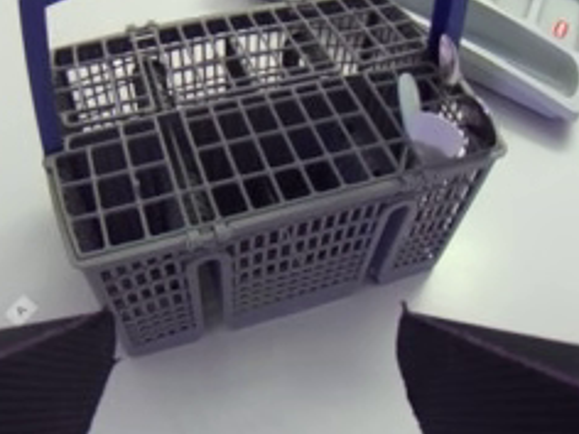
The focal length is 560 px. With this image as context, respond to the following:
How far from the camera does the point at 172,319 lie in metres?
0.287

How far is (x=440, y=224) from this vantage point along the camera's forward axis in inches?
12.11

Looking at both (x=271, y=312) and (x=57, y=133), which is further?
(x=271, y=312)

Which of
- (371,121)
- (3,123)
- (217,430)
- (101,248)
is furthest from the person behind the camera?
(3,123)

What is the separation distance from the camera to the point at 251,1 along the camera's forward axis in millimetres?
526

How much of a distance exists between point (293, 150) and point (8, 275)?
216mm

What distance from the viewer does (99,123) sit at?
0.249 m

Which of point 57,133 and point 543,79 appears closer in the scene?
point 57,133

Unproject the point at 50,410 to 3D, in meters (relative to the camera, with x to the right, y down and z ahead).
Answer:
(-0.037, 0.031, 0.077)

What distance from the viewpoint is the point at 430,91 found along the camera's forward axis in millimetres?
283

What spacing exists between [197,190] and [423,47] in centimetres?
14.6

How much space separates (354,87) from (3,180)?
0.270 m

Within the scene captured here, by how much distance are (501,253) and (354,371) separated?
14.0cm

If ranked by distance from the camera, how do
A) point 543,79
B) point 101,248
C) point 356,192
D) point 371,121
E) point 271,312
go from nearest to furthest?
point 101,248 → point 356,192 → point 371,121 → point 271,312 → point 543,79

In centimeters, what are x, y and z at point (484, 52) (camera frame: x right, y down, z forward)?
(16.6, -13.6, 43.5)

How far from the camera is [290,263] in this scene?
281 millimetres

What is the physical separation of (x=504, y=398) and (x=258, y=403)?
252 mm

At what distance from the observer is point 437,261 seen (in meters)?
0.359

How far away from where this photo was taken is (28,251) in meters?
0.348

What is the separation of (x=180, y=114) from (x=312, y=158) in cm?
6.6

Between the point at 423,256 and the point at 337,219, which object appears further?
the point at 423,256

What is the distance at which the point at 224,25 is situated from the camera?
299 mm

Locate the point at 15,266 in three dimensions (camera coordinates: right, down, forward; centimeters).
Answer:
(-18.2, 3.5, 34.0)
